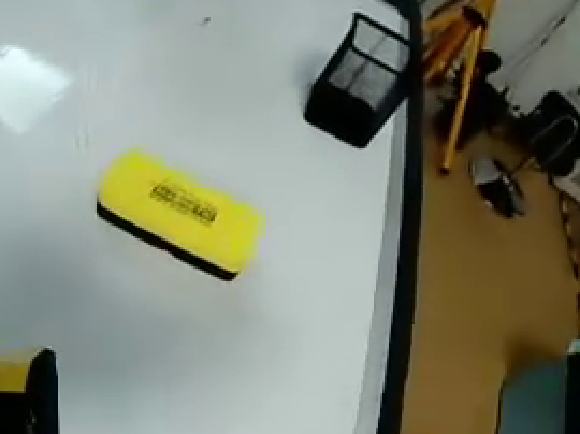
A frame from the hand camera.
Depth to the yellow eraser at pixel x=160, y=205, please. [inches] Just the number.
11.3
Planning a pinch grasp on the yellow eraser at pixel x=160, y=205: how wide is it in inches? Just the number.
2.0
